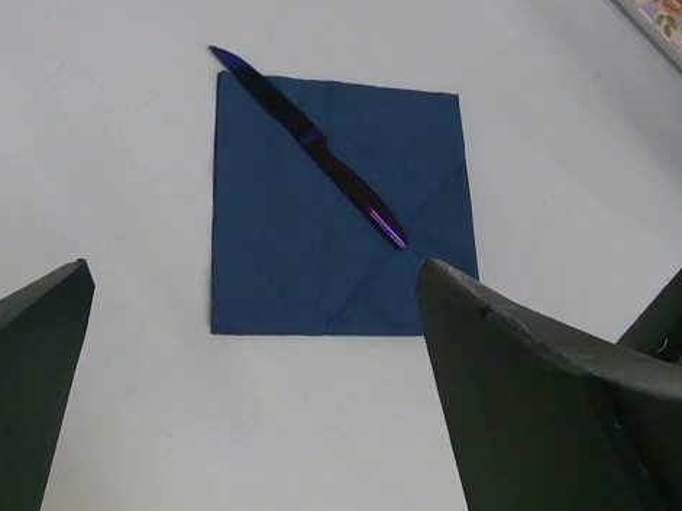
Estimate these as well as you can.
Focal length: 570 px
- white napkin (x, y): not in view
- napkin pixel: (254,278)
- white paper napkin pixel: no white paper napkin visible
